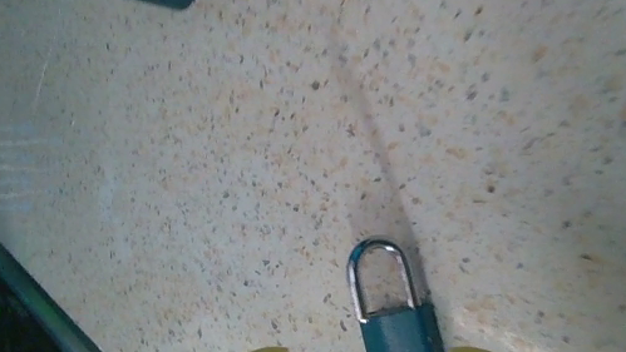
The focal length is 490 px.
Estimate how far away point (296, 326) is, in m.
0.192
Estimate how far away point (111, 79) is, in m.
0.286
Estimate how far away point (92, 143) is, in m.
0.309
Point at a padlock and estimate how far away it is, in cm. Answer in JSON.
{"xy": [403, 341], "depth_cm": 14.6}
